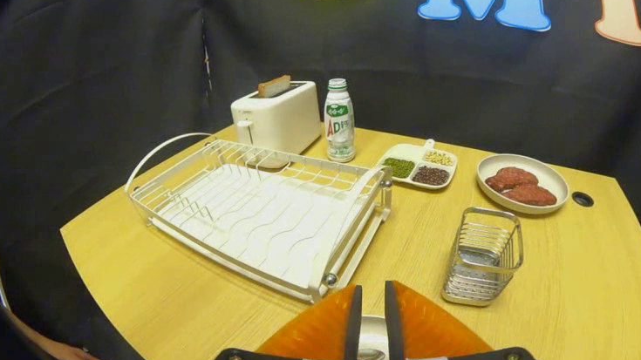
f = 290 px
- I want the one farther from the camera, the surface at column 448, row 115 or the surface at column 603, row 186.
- The surface at column 448, row 115 is further.
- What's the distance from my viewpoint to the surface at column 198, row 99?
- The camera is 1014 millimeters from the surface at column 198, row 99.
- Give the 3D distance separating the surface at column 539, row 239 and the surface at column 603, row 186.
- Somewhere around 346 millimeters.
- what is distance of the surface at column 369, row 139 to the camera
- The depth is 732 millimeters.
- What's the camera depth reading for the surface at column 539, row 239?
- I'd say 340 millimeters.
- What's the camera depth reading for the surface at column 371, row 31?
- The depth is 668 millimeters.
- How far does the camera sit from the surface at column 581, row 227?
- Its depth is about 338 millimeters.
